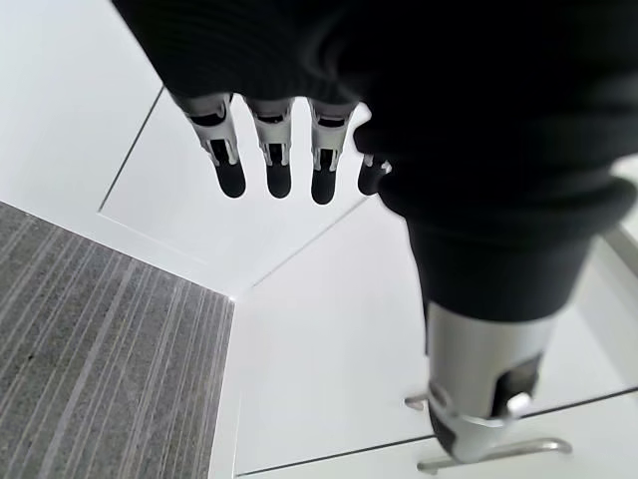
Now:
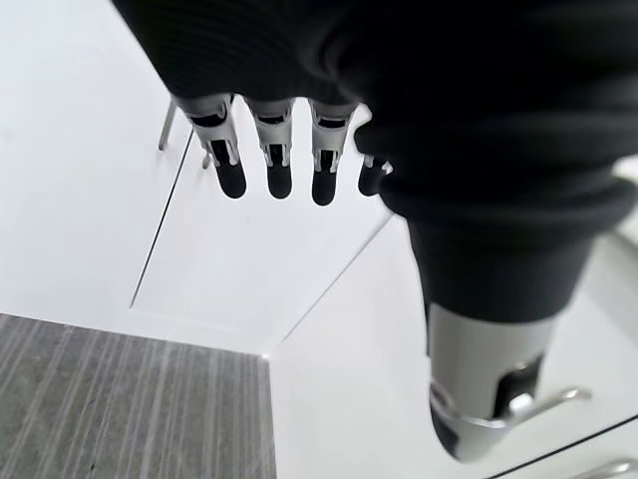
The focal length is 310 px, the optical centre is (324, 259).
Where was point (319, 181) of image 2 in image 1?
on the gripper
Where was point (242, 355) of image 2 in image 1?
[209, 292]
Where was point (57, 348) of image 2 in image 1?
[14, 234]
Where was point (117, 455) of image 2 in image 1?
[58, 353]
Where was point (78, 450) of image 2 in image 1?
[18, 339]
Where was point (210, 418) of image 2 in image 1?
[163, 341]
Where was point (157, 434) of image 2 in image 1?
[104, 343]
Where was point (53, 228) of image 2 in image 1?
[30, 100]
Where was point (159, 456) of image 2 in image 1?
[103, 364]
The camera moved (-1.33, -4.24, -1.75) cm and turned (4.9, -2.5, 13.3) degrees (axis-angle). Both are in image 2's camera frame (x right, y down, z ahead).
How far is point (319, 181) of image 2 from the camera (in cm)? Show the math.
Match in image 1: it moves with the camera, so can't triangulate
Depth ≈ 17.7 cm
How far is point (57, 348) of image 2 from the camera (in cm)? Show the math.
Match in image 1: (14, 234)
Lens distortion: small
Corrected for the turn = (14, 234) rotated by (-4.9, 2.5, -13.3) degrees = (43, 329)
Disparity in y = 329 - 348 = -19 px
Pixels from centre = 329 - 259 = 70 px
Depth = (focal length × move down - pixels from centre × move ahead) / disparity = (310 × (-4.24) - 70 × (-1.75)) / (-19) = (-1314.4 - (-122.5)) / (-19) = -1191.9 / (-19) = 62.7 cm
